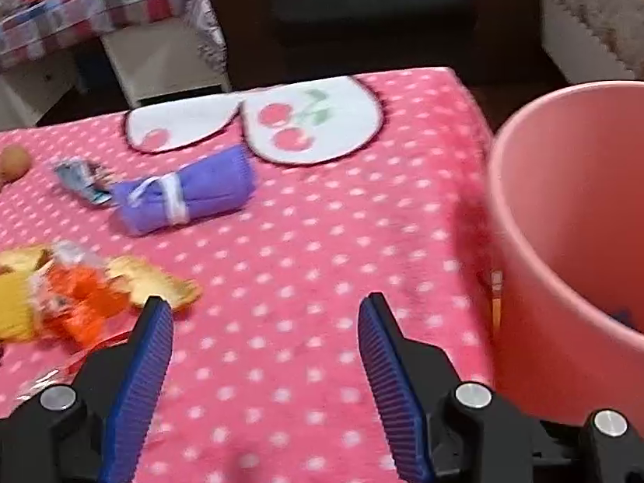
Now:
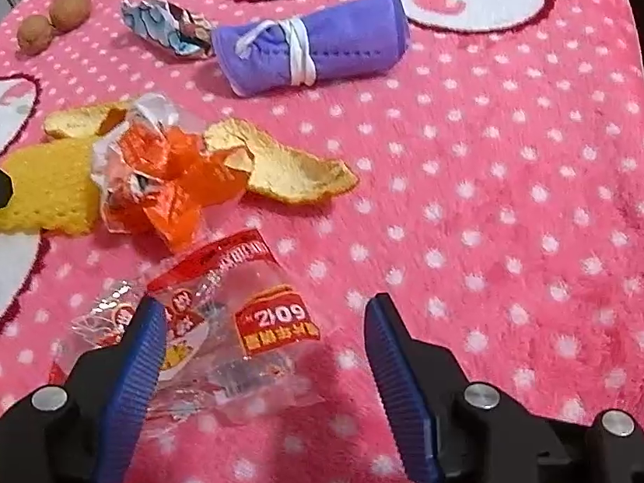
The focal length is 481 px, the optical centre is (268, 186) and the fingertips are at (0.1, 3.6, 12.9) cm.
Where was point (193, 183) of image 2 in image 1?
[95, 302]
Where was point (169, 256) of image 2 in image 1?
[80, 351]
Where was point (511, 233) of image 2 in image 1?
[316, 320]
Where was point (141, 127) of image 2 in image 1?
[59, 264]
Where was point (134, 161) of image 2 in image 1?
[54, 288]
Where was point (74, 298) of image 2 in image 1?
[23, 384]
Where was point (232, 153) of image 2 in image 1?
[116, 280]
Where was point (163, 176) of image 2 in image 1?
[75, 298]
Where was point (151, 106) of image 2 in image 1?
[66, 249]
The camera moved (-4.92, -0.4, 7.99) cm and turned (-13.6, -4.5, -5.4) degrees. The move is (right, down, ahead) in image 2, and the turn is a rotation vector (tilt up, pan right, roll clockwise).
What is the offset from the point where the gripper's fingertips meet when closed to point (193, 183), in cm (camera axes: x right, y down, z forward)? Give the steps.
Match in image 1: (95, 302)
Lens distortion: too large to triangulate
Depth ≈ 17.8 cm
Right of the camera = (x − centre x) × depth / focal length = (193 − 268) × 17.8 / 481 = -2.8 cm
Down from the camera = (y − centre y) × depth / focal length = (183 − 186) × 17.8 / 481 = -0.1 cm
From the fingertips = (right, down, depth) − fingertips = (-2.8, -0.1, 17.8) − (0.1, 3.6, 12.9) = (-2.9, -3.7, 4.9) cm
Would closing now pinch that exact spot? no
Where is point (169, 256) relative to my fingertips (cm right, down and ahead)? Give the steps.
Match in image 1: (80, 351)
Lens distortion: too large to triangulate
Depth ≈ 18.6 cm
Right of the camera ≈ -4.0 cm
Down from the camera ≈ 2.7 cm
From the fingertips = (right, down, depth) − fingertips = (-4.0, 2.7, 18.6) − (0.1, 3.6, 12.9) = (-4.1, -0.9, 5.7) cm
Would closing now pinch that exact spot? no
